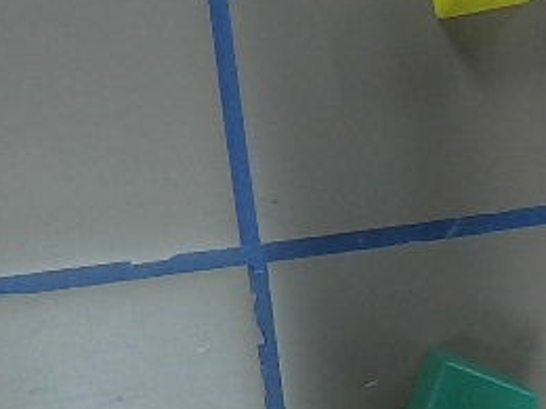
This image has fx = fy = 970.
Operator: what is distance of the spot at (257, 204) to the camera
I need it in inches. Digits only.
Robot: 19.6
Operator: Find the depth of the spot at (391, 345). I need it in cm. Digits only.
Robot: 49.7
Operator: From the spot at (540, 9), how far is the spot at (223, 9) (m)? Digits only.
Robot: 0.162
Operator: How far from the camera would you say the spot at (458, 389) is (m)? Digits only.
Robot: 0.446
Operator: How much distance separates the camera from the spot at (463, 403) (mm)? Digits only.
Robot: 446
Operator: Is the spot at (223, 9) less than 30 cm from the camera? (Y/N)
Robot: N
